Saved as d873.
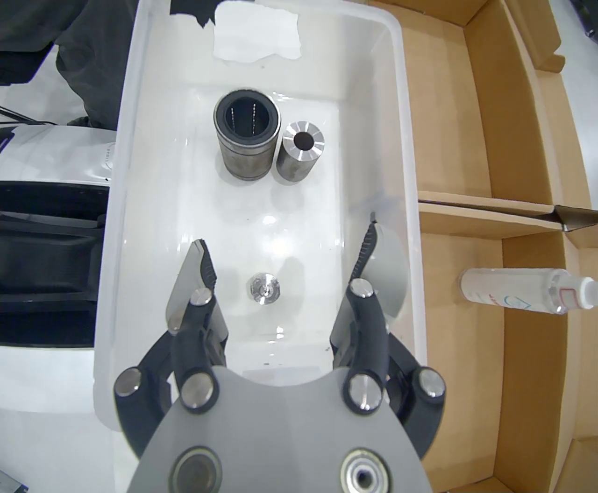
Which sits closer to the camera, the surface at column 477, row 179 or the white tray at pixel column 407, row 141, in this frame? the white tray at pixel column 407, row 141
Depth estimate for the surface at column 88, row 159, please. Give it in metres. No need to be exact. 0.42 metres
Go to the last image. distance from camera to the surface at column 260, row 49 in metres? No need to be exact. 0.20 metres
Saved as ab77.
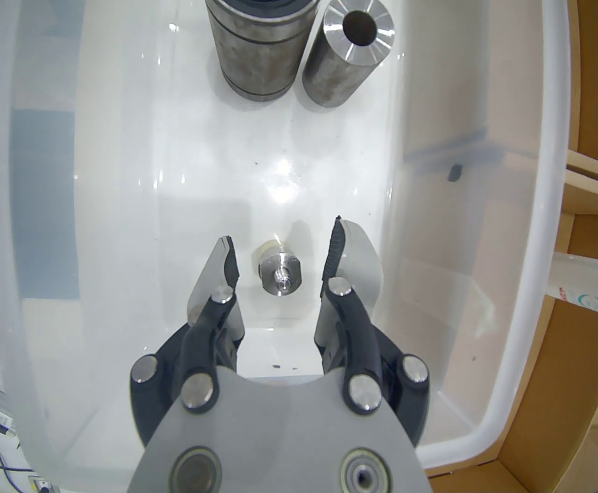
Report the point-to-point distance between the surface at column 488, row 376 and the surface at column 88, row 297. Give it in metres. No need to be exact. 0.24 metres
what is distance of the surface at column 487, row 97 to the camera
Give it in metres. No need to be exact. 0.10 metres
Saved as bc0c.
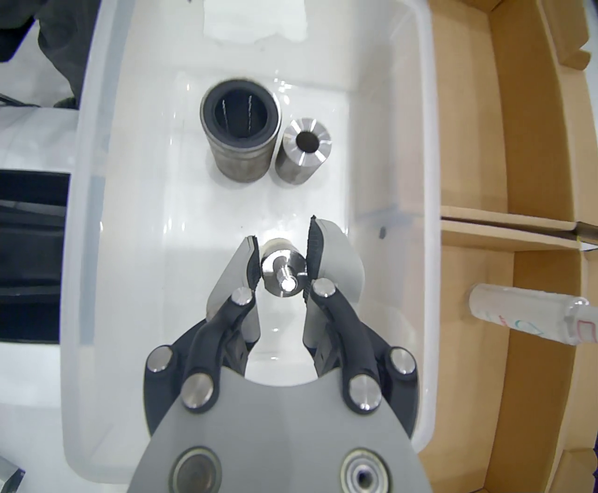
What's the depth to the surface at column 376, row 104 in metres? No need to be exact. 0.19 metres
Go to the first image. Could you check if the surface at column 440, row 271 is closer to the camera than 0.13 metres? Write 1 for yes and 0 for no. 0
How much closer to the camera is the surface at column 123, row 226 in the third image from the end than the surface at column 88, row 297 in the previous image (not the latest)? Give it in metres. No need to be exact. 0.03 metres
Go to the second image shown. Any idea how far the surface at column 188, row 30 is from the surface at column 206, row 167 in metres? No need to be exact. 0.09 metres
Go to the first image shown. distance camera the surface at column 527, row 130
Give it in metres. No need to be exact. 0.24 metres
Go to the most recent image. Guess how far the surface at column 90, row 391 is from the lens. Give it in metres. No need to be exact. 0.10 metres
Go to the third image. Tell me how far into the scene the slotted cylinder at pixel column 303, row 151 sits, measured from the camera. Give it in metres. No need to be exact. 0.18 metres
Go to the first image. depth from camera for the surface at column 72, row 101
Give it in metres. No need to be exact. 0.72 metres
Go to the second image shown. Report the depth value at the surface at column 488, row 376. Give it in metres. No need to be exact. 0.10 metres
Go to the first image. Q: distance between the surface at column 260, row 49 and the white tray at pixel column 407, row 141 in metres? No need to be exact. 0.16 metres
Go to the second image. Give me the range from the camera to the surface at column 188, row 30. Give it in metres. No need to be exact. 0.14 metres
